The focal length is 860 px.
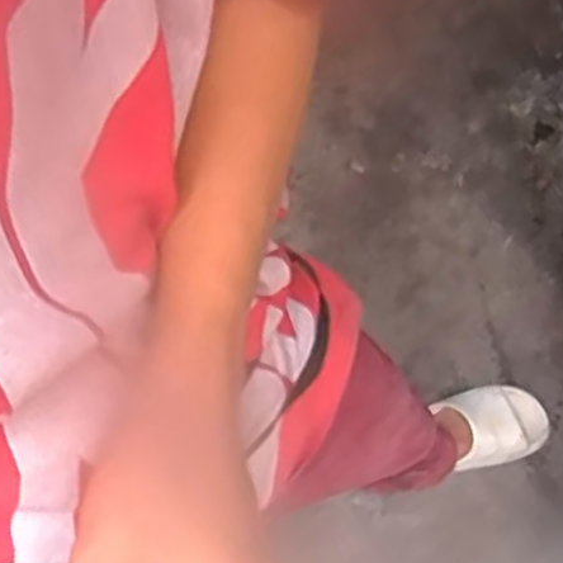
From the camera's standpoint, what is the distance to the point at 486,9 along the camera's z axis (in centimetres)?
181.5

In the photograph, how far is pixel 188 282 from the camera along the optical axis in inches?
13.83

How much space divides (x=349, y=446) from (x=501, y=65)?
49.75 inches

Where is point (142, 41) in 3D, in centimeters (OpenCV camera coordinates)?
(-4.6, -8.2, 29.8)

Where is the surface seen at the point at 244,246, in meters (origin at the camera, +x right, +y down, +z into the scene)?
(-0.015, -0.015, 0.360)

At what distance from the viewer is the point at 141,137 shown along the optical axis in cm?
32.9

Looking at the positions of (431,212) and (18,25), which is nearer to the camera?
(18,25)

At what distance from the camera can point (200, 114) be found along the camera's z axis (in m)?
0.35

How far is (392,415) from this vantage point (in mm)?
732

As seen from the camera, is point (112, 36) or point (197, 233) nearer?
point (112, 36)

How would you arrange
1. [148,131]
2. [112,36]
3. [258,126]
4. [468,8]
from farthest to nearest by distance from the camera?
1. [468,8]
2. [258,126]
3. [148,131]
4. [112,36]

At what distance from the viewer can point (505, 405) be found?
4.283ft

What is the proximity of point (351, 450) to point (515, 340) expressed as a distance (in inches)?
33.14

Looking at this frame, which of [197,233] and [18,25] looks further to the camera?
[197,233]

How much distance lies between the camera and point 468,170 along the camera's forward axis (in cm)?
158.8

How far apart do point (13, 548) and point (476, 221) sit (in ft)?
4.12

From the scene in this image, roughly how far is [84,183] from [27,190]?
27 millimetres

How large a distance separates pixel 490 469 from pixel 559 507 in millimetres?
122

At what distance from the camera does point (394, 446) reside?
0.75 meters

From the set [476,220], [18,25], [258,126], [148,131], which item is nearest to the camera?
[18,25]

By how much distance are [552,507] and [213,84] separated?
3.729ft

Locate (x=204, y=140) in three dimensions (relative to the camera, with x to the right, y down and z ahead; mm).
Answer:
(-30, -58, 355)

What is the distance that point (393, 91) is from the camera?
67.46 inches
